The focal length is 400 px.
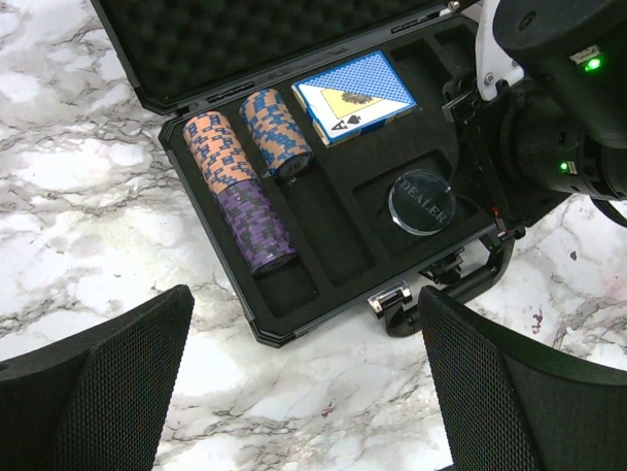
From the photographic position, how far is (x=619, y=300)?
39.6cm

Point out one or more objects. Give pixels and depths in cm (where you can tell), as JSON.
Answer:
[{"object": "clear dealer button", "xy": [422, 201]}, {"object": "blue deck", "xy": [355, 95], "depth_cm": 35.3}, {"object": "black case", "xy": [335, 239], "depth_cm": 34.3}]

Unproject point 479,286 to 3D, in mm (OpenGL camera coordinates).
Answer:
(151, -46, -362)

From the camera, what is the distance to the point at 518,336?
3.75 inches

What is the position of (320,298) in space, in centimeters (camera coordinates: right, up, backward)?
(0.6, -4.8, -30.9)

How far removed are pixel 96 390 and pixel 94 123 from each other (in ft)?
1.222

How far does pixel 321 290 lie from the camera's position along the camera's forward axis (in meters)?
0.311

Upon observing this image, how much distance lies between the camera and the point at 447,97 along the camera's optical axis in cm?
23.3

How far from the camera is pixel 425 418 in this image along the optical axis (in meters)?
0.349

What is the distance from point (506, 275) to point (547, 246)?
5.8 cm

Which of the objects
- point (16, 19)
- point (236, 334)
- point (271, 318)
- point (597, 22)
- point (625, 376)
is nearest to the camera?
point (625, 376)

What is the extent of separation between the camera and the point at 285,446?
0.333 m

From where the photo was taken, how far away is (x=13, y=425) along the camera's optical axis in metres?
0.064

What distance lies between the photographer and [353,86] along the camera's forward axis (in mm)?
356

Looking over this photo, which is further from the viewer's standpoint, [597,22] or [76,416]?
[597,22]

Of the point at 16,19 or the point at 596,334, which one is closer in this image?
the point at 596,334

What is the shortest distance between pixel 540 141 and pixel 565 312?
26.0cm

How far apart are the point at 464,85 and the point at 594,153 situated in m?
0.079
